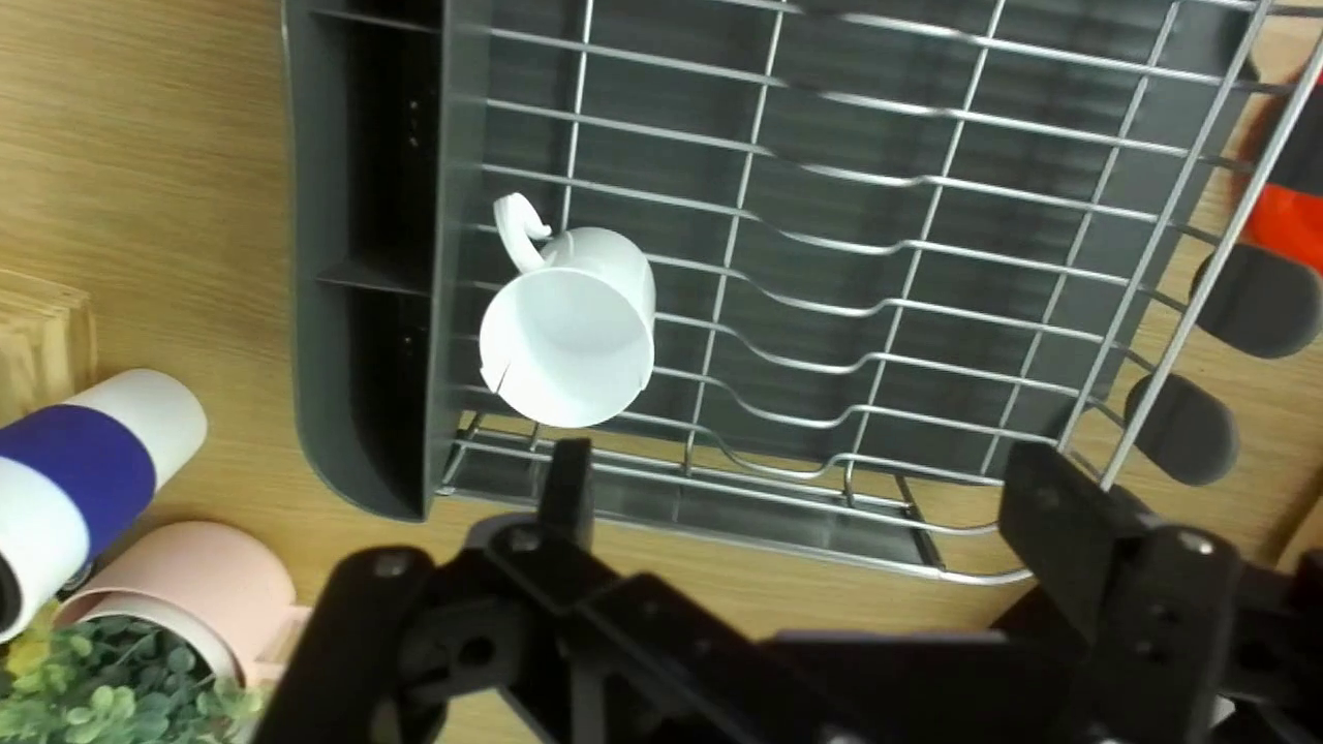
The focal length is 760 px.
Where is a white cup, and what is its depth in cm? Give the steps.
Location: (566, 352)
Endpoints: (490, 304), (653, 323)
Size in the image = sqrt((653 - 490)**2 + (323 - 304)**2) = 164 px
Actual size ~ 6.6 cm
Depth = focal length * actual size / size in the image = 760 * 6.6 / 164 = 30.6 cm
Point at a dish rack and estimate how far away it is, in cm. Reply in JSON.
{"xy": [976, 127], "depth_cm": 36.3}
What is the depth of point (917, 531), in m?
0.399
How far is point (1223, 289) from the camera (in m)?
0.324
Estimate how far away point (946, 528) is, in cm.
40.0
